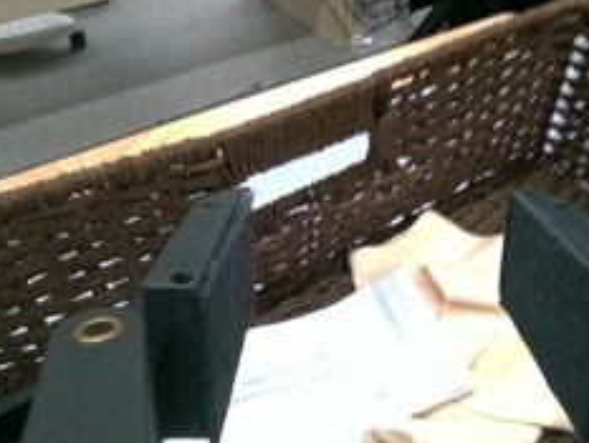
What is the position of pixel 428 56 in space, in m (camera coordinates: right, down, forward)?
(0.067, -0.083, 0.269)

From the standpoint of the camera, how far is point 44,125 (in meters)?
1.520

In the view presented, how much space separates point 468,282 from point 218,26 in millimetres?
1807

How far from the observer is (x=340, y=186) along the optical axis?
281 mm

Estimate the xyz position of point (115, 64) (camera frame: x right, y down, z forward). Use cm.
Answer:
(-56.1, -49.4, 173.3)

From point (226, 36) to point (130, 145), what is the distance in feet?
4.979

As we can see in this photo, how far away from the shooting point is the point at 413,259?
0.994ft

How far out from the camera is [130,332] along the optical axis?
6.8 cm

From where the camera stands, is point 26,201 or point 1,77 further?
point 1,77

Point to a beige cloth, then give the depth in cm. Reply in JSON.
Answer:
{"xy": [461, 277], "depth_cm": 27.0}

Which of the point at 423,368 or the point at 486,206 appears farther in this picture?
the point at 486,206

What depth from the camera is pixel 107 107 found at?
156.8cm

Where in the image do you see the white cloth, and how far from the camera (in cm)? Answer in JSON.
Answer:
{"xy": [342, 380], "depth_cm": 22.4}

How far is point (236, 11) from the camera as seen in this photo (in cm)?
197.4

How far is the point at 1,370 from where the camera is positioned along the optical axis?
0.790ft

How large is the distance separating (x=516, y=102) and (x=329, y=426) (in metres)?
0.219

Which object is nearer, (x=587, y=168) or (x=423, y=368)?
(x=423, y=368)

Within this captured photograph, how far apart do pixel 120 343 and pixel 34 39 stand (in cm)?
188.9

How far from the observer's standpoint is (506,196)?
0.345 meters
